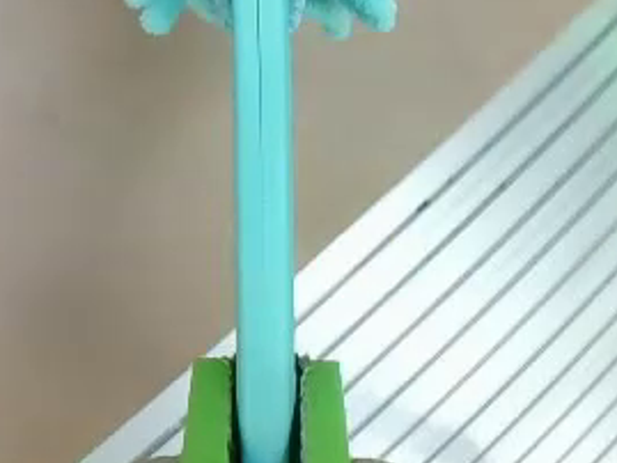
Operator: Work out how far the duster handle at x=264, y=182 is from the camera's viewpoint. I need it in centimeters. Roughly is fine. Just the number.
Robot: 13
Operator: What depth does the camera see the spot at pixel x=125, y=310 at in centimeters? Roughly is fine. Just the number.
Robot: 36
Operator: How much more depth does the spot at pixel x=606, y=202 have than the spot at pixel x=349, y=223 in centimeters? Roughly is fine. Just the number.
Robot: 22
Operator: How far into the scene is the spot at pixel x=65, y=106, counting from the camera in centimeters? Roughly is fine. Just the number.
Robot: 34
